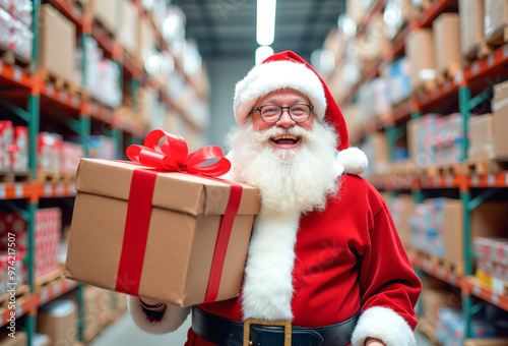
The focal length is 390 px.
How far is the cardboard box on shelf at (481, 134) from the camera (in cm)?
291.6
